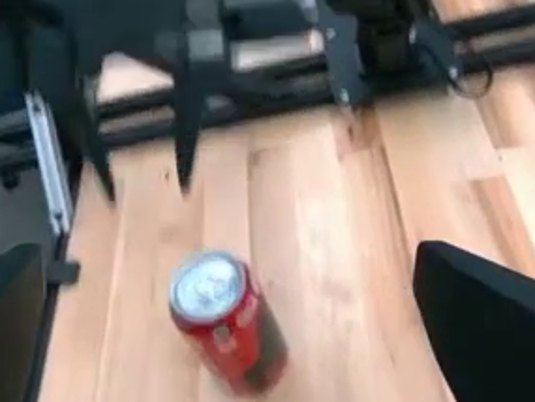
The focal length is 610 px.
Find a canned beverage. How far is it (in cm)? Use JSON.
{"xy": [224, 316], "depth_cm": 39.7}
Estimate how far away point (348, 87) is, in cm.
63.7
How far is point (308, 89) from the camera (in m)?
0.659
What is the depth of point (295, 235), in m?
0.563
